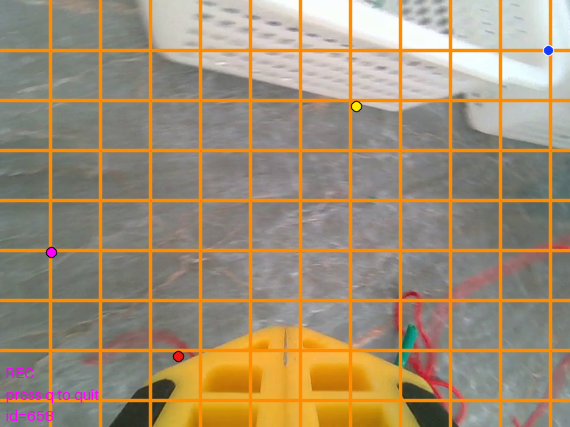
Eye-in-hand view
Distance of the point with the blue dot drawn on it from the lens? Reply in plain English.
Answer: The camera is separated from the point with the blue dot drawn on it by 20.6 cm.
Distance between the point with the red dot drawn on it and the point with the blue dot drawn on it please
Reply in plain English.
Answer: The real-world distance between the point with the red dot drawn on it and the point with the blue dot drawn on it is approximately 27.2 cm.
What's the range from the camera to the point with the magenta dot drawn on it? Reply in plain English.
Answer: Judging by eye, the point with the magenta dot drawn on it is 16.6 cm from the camera.
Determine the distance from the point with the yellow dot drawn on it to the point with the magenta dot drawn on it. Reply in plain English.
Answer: The vector from the point with the yellow dot drawn on it to the point with the magenta dot drawn on it has a length of 22.5 cm.
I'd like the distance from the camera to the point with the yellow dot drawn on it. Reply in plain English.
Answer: In camera coordinates, the point with the yellow dot drawn on it has a depth of 27.4 cm.
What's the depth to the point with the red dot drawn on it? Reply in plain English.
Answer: Along the camera's viewing axis, the point with the red dot drawn on it is 17.8 cm out.
